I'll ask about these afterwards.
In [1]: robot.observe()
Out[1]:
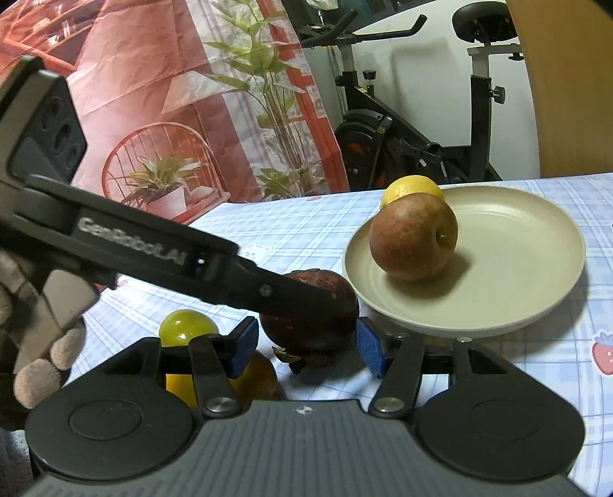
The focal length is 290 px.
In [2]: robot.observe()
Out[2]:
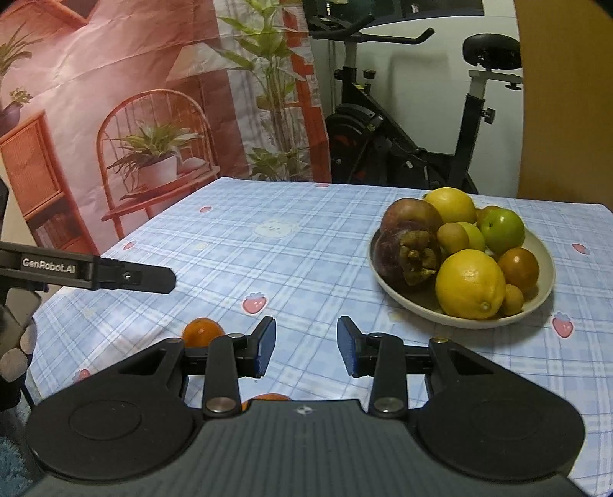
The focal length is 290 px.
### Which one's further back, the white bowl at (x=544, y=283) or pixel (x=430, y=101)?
Out of the white bowl at (x=544, y=283) and pixel (x=430, y=101), the one further from the camera is pixel (x=430, y=101).

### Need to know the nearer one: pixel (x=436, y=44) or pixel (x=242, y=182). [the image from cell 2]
Of pixel (x=436, y=44) and pixel (x=242, y=182), the camera is closer to pixel (x=242, y=182).

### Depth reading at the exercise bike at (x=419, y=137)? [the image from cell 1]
The distance between the lens and the exercise bike at (x=419, y=137) is 87.3 centimeters.

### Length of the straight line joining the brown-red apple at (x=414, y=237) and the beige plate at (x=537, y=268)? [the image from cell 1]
Taking depth into account, the brown-red apple at (x=414, y=237) and the beige plate at (x=537, y=268) are 10.0 centimeters apart.

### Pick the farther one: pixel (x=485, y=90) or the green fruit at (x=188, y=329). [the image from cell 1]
Between pixel (x=485, y=90) and the green fruit at (x=188, y=329), the one lying at greater depth is pixel (x=485, y=90).

